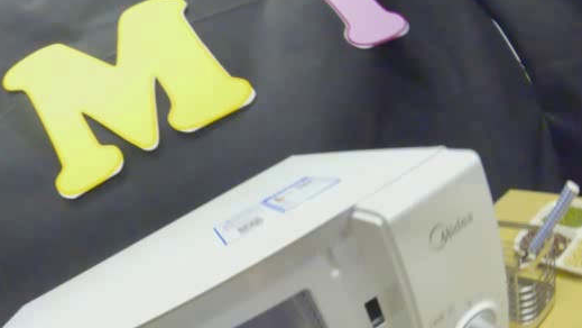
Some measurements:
<question>Which one is more distant from the lens: pixel (x=450, y=58) or the microwave @ (x=262, y=275)?</question>
<answer>pixel (x=450, y=58)</answer>
<question>Where along the depth axis is pixel (x=43, y=14), counting from the camera?</question>
<answer>Roughly 0.509 m from the viewpoint.</answer>
<question>Between pixel (x=445, y=21) and pixel (x=16, y=33), which is nearer the lens?</question>
<answer>Pixel (x=16, y=33) is the nearer one.</answer>
<question>Tell me the distance from the camera to pixel (x=185, y=189).</question>
<answer>The camera is 0.551 m from pixel (x=185, y=189).</answer>
<question>What distance separates pixel (x=126, y=78) from the camera?</question>
<answer>0.548 m from the camera.</answer>
<question>What depth would a depth sensor at the camera report for pixel (x=384, y=34)?</question>
<answer>0.706 m.</answer>
<question>Estimate how far the microwave @ (x=262, y=275) lies from pixel (x=384, y=34) in the physical scene.</question>
<answer>Roughly 0.692 m in a straight line.</answer>
